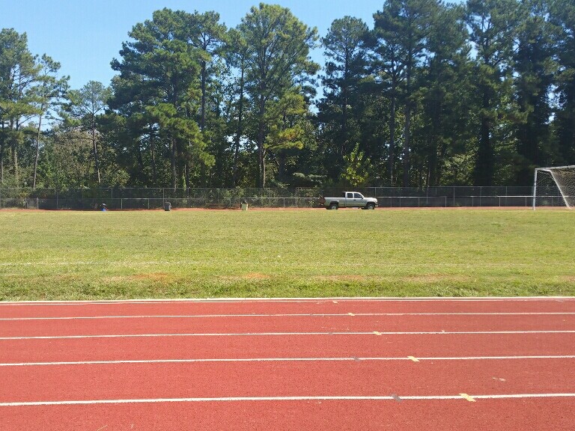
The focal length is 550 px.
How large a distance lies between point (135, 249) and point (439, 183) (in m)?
60.8

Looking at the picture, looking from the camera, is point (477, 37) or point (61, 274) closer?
point (61, 274)

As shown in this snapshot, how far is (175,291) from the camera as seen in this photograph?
1122cm

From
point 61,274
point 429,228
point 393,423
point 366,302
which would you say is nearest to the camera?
point 393,423

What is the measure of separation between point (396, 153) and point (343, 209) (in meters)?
23.4

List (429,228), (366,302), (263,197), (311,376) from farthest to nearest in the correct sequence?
(263,197) → (429,228) → (366,302) → (311,376)

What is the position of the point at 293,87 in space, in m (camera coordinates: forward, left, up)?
(67.44, -0.68, 15.55)

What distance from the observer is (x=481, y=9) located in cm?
6306

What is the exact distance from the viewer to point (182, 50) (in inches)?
2506

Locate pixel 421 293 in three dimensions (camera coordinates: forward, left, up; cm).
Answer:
(1111, -270, -157)

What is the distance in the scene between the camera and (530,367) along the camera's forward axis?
6.41 meters

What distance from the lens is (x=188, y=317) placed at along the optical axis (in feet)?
29.7

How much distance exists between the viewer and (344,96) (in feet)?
226

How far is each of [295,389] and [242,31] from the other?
65.6 m

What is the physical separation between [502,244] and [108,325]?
47.8ft

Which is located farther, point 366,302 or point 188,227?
point 188,227

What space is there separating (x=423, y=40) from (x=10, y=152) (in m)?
57.1

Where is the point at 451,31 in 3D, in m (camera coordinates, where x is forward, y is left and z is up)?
(62.34, -18.42, 20.78)

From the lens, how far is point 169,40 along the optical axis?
218 feet

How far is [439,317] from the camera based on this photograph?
356 inches

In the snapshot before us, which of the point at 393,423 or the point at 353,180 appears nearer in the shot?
the point at 393,423

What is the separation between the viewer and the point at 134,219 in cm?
3587

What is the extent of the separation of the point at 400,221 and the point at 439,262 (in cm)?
1646
